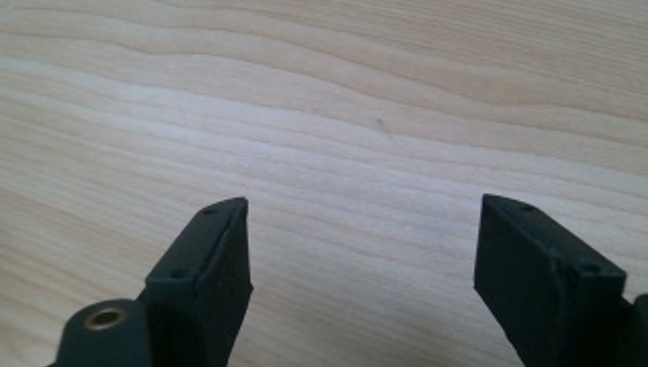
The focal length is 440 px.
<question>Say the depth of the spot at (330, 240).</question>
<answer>13.6 cm</answer>
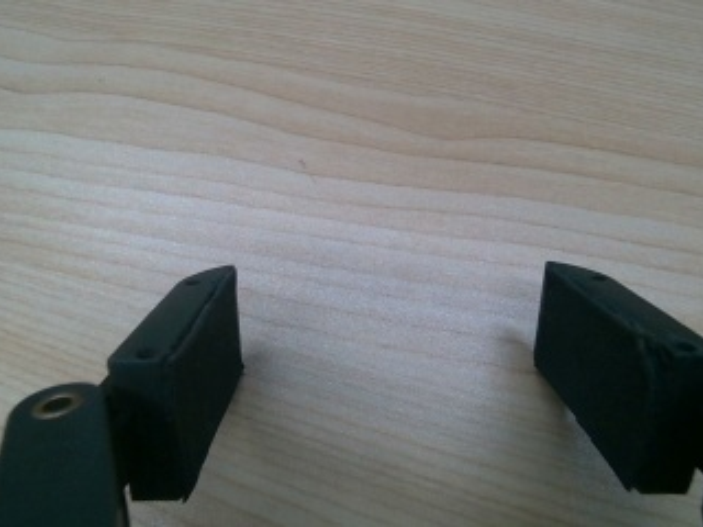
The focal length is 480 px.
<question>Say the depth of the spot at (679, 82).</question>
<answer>15.4 cm</answer>
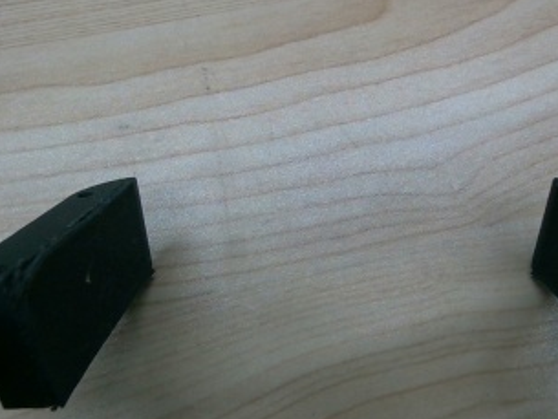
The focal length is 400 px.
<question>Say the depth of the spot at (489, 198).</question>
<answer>9.9 cm</answer>
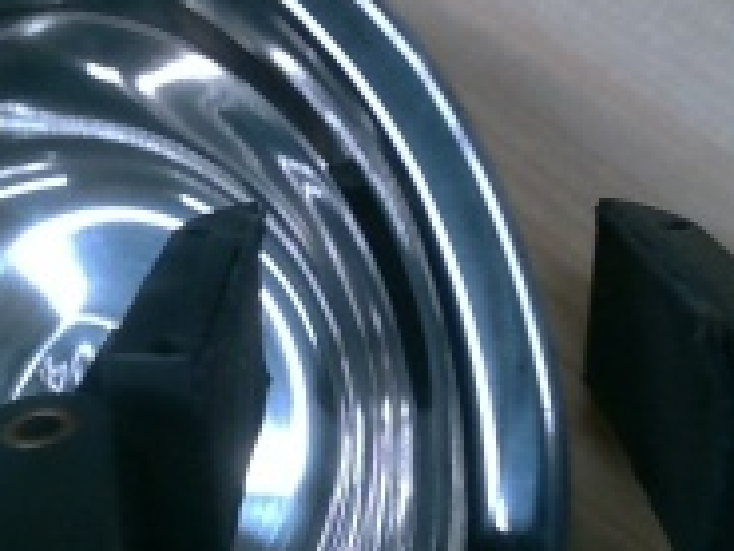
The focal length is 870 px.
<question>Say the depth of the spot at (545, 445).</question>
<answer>8.1 cm</answer>
